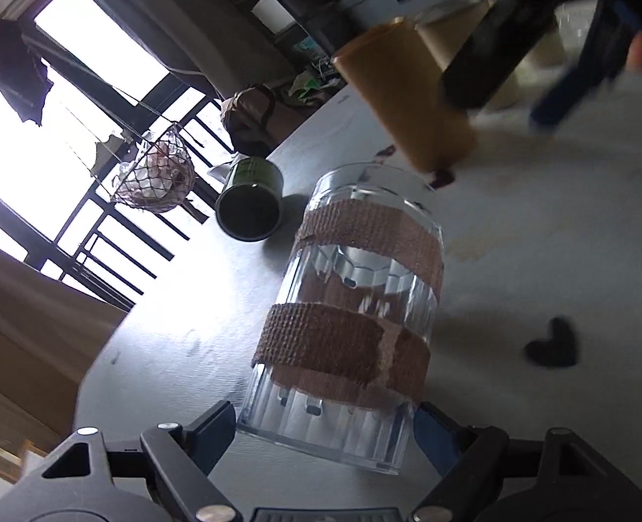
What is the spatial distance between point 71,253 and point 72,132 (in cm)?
69.3

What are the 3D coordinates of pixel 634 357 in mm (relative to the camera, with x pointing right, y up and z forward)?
(135, -34, 112)

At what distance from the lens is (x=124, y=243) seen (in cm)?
191.2

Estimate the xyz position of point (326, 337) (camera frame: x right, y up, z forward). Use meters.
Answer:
(0.002, -0.025, 0.120)

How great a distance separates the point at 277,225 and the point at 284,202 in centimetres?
5.4

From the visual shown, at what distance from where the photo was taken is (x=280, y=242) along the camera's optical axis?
390 mm

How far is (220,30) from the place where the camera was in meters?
1.639

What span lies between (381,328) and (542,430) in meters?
0.085

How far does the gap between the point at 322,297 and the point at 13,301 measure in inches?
87.88

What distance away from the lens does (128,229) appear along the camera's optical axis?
74.58 inches

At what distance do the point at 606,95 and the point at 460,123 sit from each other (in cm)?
14.1

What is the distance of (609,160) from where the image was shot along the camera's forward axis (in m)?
0.184

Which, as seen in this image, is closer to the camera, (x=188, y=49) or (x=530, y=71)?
(x=530, y=71)

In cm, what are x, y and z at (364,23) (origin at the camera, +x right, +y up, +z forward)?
(16.6, 97.5, 126.5)

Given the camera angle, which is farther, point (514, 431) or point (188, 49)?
point (188, 49)

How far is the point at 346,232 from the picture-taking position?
142 millimetres

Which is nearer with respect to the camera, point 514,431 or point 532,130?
point 514,431

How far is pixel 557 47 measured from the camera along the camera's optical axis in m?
0.276

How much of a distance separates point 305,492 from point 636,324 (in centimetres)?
19.2

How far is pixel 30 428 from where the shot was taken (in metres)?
1.618

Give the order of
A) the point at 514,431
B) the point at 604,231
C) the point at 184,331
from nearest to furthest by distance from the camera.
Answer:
the point at 514,431 → the point at 604,231 → the point at 184,331

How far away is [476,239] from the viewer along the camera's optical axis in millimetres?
218

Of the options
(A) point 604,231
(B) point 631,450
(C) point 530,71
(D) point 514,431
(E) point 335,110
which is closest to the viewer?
(B) point 631,450
